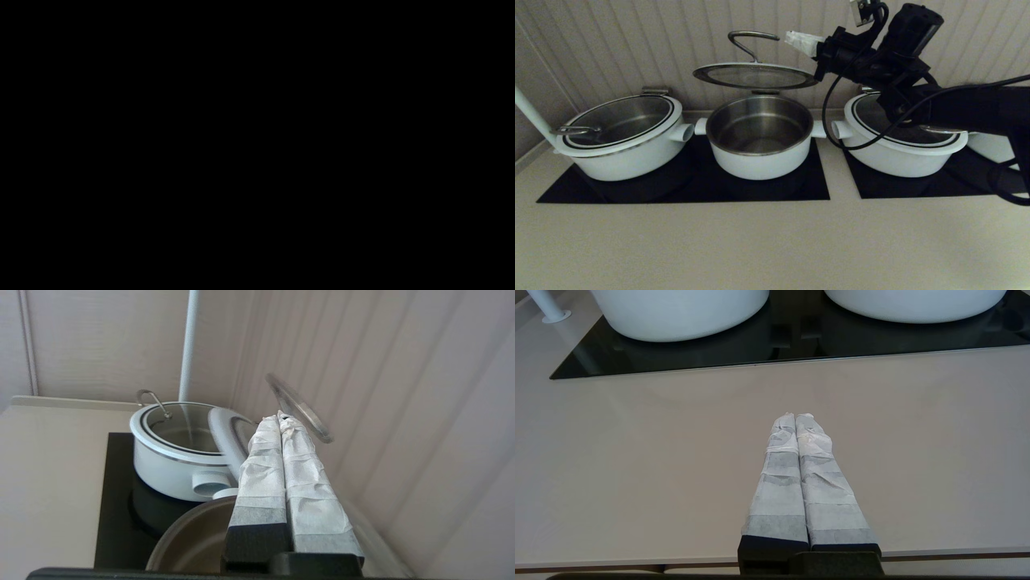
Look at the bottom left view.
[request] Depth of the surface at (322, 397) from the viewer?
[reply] About 607 mm
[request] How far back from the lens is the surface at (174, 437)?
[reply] About 713 mm
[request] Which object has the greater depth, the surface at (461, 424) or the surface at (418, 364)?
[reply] The surface at (418, 364)
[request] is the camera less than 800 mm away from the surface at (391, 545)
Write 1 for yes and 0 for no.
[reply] 1
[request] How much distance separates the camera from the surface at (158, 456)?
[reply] About 539 mm
